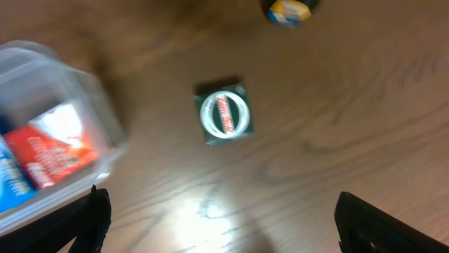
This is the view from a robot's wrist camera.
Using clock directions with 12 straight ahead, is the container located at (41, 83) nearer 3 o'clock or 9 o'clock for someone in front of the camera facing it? 3 o'clock
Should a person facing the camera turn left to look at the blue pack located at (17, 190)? no
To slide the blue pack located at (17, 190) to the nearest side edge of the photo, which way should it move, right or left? left
